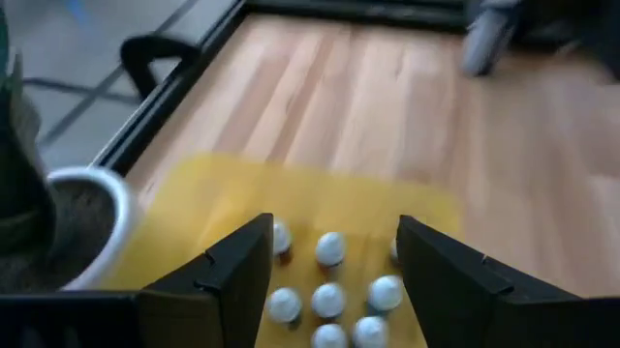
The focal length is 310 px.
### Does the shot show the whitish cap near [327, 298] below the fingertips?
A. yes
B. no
A

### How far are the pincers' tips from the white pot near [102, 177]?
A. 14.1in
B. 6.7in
B

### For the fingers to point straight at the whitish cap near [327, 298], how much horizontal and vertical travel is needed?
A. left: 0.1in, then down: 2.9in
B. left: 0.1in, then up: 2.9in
A

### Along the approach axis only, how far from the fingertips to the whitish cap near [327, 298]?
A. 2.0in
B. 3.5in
A

